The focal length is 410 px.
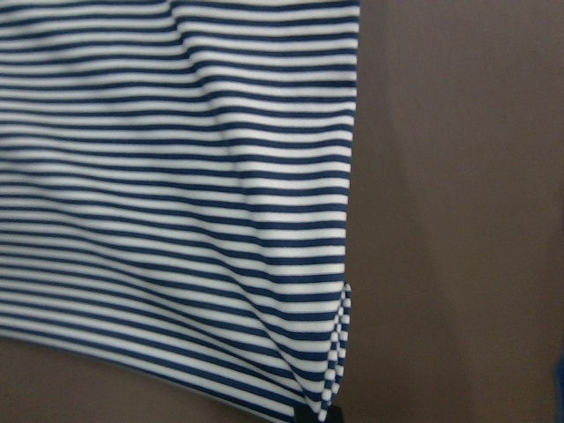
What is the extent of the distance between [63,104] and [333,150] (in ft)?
0.416

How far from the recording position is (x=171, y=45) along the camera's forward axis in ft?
0.576

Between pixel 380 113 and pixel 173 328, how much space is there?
0.129m

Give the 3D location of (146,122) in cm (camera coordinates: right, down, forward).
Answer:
(-6.0, -3.8, 17.8)

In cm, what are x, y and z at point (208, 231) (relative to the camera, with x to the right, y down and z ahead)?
(-3.2, 0.9, 17.2)

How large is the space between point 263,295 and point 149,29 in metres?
0.124

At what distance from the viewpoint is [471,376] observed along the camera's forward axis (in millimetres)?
173

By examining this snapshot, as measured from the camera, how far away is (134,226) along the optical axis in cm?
17.9

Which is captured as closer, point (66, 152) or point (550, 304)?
point (550, 304)

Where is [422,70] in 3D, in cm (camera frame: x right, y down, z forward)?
(5.6, -5.6, 16.4)

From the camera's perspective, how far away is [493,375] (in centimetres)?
17.1

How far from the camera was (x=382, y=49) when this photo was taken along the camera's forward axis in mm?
166

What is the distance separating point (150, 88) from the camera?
0.577 ft

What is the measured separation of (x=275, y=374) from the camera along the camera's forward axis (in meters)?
0.163

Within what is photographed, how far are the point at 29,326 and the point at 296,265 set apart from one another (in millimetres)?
135

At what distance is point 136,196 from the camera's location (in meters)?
0.182

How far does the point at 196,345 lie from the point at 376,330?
0.260ft

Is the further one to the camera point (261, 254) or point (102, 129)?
point (102, 129)

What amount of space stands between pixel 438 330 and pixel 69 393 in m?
0.188

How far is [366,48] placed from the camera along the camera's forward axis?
167 mm
